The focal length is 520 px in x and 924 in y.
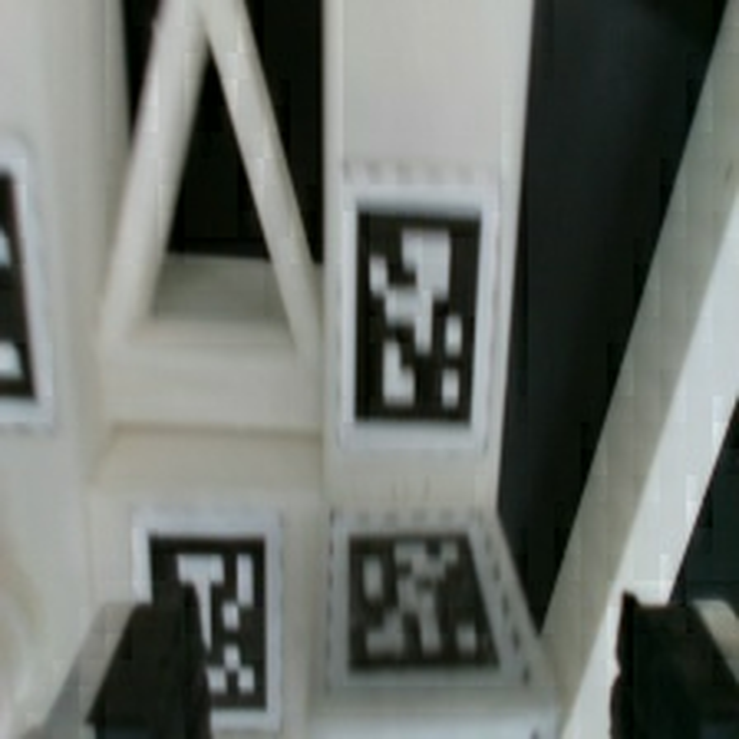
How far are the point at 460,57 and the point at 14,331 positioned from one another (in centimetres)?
7.3

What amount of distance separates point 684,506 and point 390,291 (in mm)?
140

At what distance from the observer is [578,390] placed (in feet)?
0.64

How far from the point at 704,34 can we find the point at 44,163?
0.638ft

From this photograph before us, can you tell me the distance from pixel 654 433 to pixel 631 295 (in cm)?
3.2

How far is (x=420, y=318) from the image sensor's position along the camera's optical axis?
8.3 centimetres

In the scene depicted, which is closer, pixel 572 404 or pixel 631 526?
pixel 631 526

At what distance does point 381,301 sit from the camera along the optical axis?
8.3 cm

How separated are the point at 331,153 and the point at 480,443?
3.6 centimetres

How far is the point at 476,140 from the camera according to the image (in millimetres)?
79

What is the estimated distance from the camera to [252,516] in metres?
0.09

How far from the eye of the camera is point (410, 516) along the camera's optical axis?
8.6cm

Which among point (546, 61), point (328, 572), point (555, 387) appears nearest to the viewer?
point (328, 572)

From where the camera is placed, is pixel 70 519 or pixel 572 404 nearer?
pixel 70 519

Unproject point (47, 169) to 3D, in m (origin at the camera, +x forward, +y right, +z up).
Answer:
(0.079, -0.049, 0.016)

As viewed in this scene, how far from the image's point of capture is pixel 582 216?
0.605 feet

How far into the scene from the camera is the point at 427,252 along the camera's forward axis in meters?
0.08

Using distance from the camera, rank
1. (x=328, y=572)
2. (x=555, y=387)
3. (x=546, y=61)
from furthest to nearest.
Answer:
(x=555, y=387), (x=546, y=61), (x=328, y=572)

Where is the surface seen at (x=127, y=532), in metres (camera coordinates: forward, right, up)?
(0.089, -0.042, -0.016)

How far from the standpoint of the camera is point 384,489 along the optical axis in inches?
3.43

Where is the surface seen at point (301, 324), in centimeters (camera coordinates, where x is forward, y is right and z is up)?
(8.8, -1.2, 0.4)

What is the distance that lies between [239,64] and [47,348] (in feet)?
0.13

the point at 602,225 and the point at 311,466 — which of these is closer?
the point at 311,466
